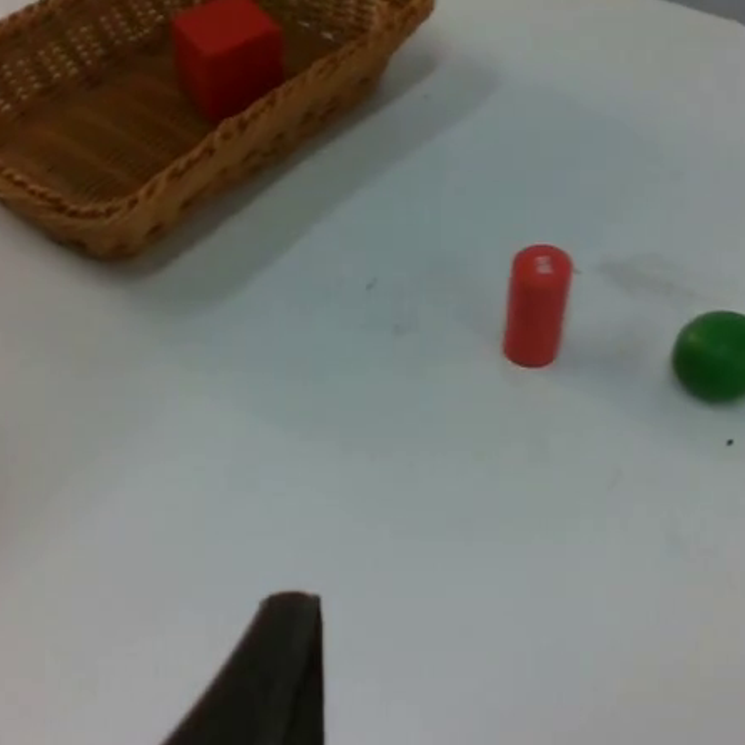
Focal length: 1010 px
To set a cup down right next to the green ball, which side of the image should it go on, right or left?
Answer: right
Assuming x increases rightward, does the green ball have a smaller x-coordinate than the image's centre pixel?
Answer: no
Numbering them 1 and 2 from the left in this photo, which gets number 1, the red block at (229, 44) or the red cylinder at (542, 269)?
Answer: the red block
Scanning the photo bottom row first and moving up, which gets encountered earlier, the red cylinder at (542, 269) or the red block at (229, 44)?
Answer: the red cylinder
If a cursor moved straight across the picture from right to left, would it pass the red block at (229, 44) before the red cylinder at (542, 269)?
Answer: no
